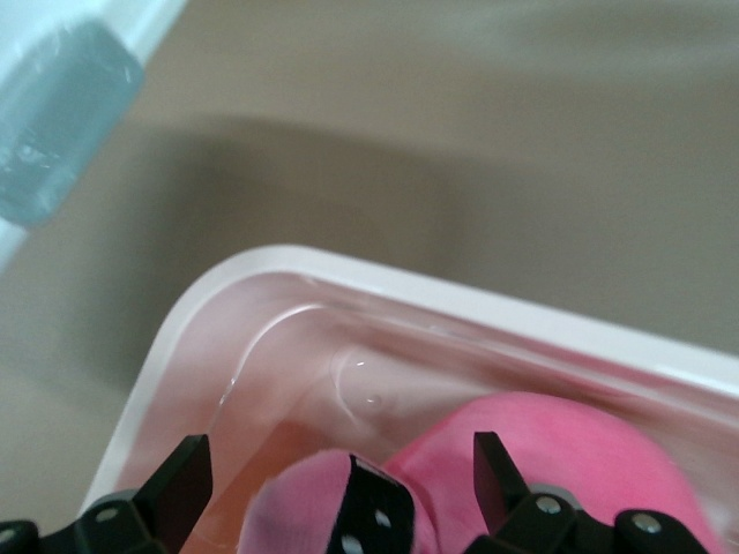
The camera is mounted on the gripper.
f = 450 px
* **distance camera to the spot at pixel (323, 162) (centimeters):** 36
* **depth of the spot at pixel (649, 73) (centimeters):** 30
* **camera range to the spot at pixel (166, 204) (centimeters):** 40
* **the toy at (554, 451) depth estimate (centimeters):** 18
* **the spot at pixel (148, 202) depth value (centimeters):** 41
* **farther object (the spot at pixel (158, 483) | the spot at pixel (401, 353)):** spot at pixel (401, 353)
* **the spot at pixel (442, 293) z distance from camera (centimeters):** 16
